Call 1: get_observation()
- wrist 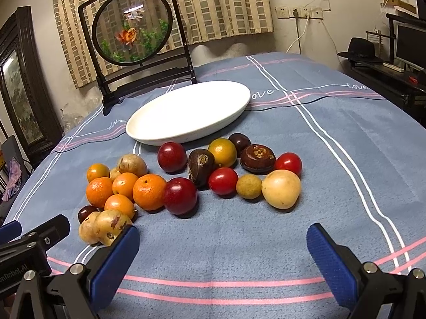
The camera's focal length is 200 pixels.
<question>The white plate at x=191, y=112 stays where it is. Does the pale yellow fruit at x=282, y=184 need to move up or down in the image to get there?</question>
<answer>up</answer>
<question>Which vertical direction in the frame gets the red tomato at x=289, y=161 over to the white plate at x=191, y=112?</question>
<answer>up</answer>
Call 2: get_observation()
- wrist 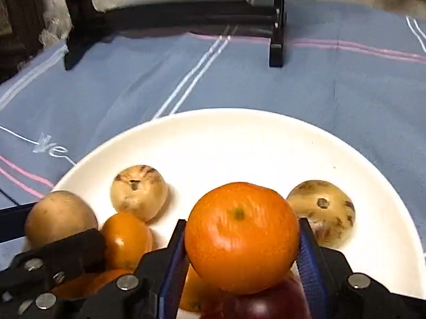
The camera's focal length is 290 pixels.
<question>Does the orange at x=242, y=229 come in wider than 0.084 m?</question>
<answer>no</answer>
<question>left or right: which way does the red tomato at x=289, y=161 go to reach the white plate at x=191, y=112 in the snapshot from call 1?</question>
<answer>left</answer>
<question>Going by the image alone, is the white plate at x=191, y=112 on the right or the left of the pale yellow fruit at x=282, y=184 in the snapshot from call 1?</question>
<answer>left</answer>
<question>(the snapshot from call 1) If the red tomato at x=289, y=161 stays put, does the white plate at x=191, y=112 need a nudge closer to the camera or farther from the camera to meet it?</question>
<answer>closer</answer>
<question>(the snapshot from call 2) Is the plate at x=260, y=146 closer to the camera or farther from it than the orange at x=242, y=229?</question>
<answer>farther</answer>
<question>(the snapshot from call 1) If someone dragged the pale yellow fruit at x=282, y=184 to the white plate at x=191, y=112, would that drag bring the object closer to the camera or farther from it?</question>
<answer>farther</answer>
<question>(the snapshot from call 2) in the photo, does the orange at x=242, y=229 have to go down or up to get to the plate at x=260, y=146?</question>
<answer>up</answer>
